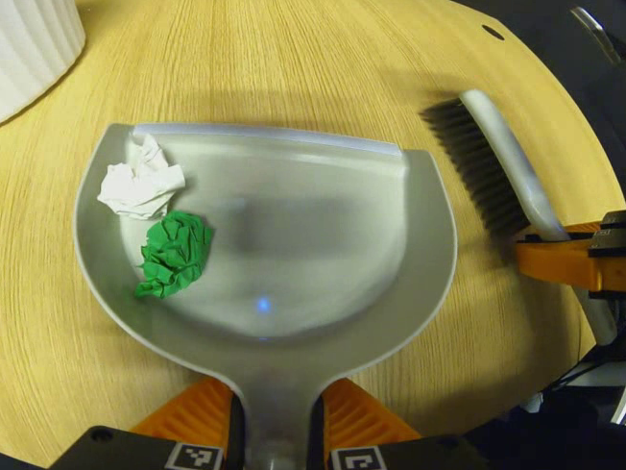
the point at 215,419 depth (from camera)	8.8 centimetres
viewer distance to the point at 373,134	21.2 centimetres
the point at 436,427 distance from lens	17.0 centimetres
lens-to-point at 245,140 distance	16.3 centimetres
